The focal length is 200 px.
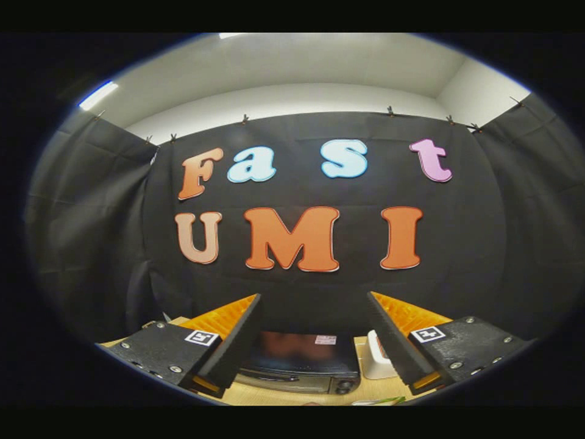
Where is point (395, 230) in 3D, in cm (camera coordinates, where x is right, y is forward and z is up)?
(36.4, 64.4, -4.4)

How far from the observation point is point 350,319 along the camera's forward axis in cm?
63.4

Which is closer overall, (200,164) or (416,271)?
(416,271)

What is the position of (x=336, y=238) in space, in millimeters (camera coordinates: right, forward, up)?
(151, 681, -77)

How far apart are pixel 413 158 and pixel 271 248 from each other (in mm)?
696

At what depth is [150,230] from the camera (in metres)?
0.89

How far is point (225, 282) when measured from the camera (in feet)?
2.49

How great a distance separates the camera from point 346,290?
2.138ft

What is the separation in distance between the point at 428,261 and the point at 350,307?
1.171 feet

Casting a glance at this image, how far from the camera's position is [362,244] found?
66.1 centimetres

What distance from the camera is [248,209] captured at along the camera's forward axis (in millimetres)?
765

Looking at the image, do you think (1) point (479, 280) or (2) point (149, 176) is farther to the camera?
(2) point (149, 176)

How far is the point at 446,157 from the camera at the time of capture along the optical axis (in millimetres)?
644

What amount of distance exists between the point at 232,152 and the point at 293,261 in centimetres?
60.0

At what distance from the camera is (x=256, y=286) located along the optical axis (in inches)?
28.46

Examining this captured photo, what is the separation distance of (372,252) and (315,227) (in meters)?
0.22

